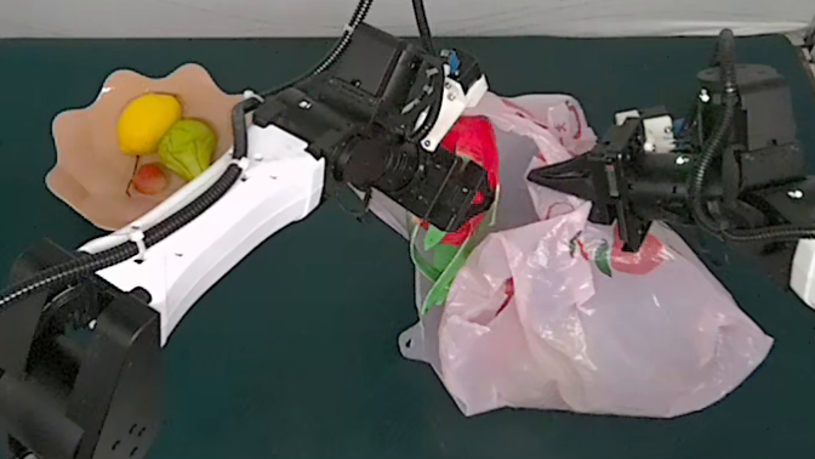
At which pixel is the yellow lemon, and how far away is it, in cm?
(140, 126), 108.4 cm
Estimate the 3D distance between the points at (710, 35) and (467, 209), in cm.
70.1
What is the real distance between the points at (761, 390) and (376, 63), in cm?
49.3
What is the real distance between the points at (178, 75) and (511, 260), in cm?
54.5
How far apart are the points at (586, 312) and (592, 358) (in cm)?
4.0
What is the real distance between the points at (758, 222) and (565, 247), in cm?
16.9
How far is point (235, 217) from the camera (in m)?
0.571
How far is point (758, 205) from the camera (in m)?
0.621
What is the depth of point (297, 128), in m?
0.645
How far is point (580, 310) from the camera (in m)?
0.755
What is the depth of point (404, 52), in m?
0.712
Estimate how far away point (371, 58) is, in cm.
71.1
